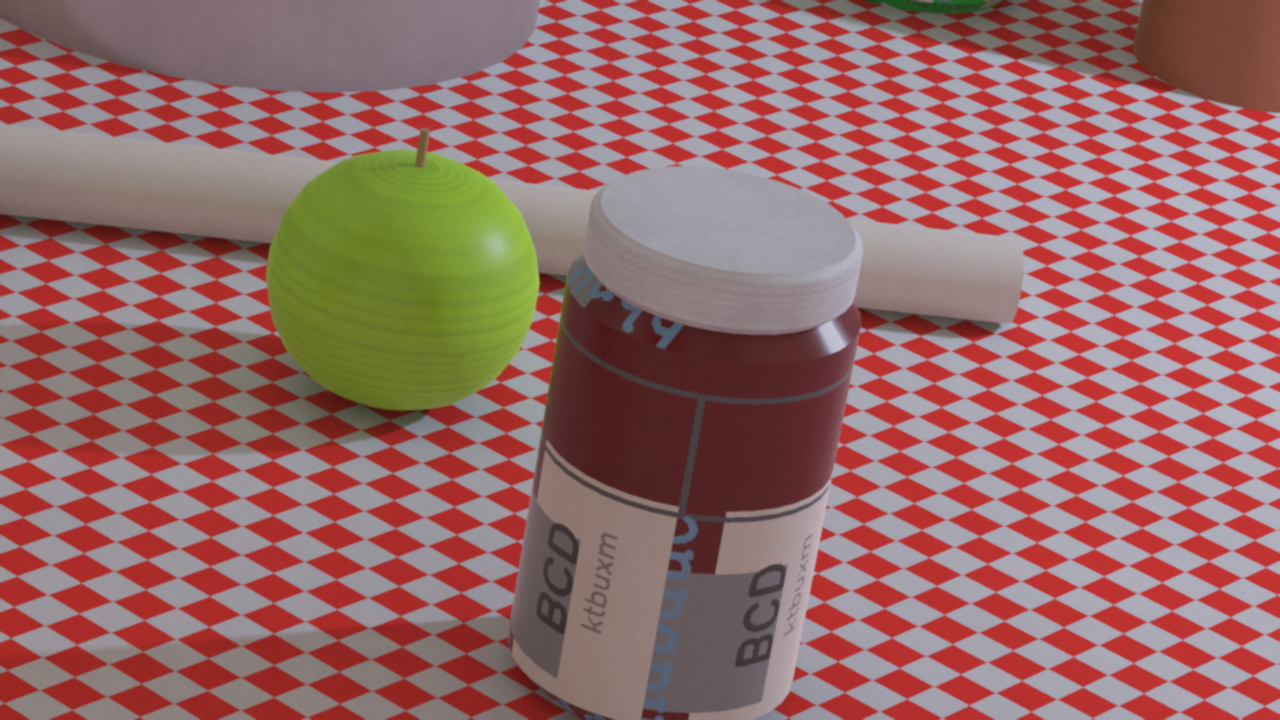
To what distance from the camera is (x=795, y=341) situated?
1.073 metres

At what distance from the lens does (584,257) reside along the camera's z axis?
3.568 feet

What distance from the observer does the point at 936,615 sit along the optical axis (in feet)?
3.909

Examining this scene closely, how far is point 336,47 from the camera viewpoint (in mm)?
1437

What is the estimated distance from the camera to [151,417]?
1223 millimetres

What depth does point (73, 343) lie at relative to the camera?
125.6 centimetres

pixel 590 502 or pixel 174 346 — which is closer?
pixel 590 502

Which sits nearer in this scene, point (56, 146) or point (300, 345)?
point (300, 345)

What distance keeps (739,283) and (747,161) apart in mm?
388

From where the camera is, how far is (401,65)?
145.1cm

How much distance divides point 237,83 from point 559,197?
14.8 centimetres

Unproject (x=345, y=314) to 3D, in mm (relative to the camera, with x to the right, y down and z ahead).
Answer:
(-75, -12, 1214)

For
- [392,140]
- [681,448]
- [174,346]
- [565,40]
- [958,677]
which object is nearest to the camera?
[681,448]

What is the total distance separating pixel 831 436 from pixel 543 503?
0.069 m

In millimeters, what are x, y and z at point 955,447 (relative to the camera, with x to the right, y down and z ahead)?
(85, 24, 1283)

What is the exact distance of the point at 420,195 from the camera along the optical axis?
1.219 meters

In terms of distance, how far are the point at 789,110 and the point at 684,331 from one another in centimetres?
43.0
